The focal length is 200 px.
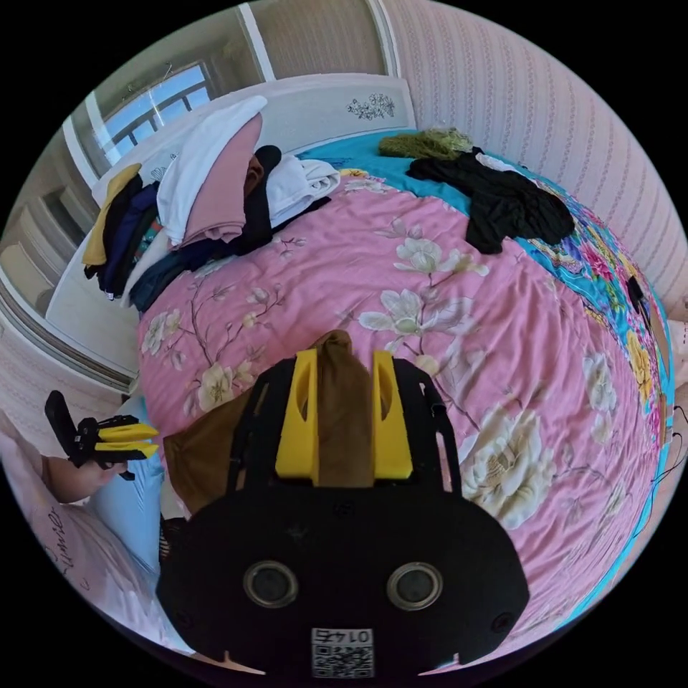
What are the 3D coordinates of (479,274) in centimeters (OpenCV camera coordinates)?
(23.3, -13.5, 28.8)

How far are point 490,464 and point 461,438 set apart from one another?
0.193 feet

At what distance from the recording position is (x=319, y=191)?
0.422 meters

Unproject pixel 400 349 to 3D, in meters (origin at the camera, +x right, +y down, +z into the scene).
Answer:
(0.077, -0.004, 0.278)

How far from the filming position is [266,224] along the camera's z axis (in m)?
0.372

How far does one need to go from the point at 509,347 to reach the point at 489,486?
197 millimetres

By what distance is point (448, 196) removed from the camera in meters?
0.418

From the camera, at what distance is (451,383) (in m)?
0.247

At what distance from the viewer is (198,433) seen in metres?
0.247

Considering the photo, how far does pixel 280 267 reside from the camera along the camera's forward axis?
368 mm

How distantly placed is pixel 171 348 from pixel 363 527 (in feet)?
1.579

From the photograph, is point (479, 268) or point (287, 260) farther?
point (287, 260)

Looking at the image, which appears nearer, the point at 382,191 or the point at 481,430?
the point at 481,430

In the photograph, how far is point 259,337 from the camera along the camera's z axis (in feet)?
1.006

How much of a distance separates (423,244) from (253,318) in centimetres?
34.2

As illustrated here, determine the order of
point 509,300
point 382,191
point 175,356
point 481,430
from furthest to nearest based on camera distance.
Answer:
1. point 382,191
2. point 175,356
3. point 509,300
4. point 481,430

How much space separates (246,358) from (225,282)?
214 millimetres

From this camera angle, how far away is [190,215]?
262 mm

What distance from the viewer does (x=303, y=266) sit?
357 mm

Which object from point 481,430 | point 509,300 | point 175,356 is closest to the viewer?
point 481,430

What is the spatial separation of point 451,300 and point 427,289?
1.72 inches

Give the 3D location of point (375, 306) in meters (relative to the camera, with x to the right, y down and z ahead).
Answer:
(0.046, -0.071, 0.306)

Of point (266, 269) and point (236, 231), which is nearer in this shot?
point (236, 231)
